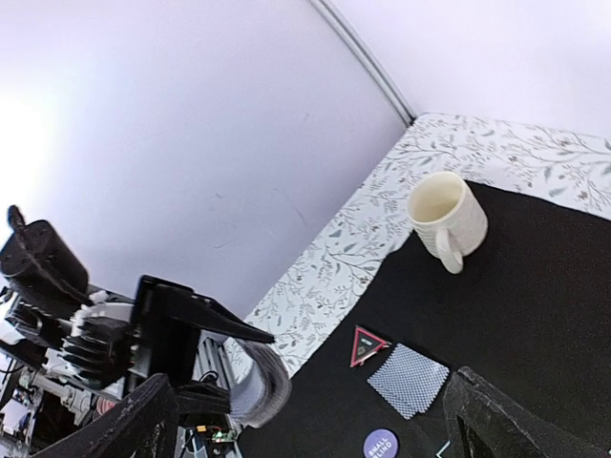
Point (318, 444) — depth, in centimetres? 38.4 cm
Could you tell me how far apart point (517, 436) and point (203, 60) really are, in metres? 0.660 m
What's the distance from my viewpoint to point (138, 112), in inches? 20.9 in
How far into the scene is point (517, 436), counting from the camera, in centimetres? 5.4 cm
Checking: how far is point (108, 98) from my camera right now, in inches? 19.6 in
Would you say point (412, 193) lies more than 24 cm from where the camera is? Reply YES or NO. YES
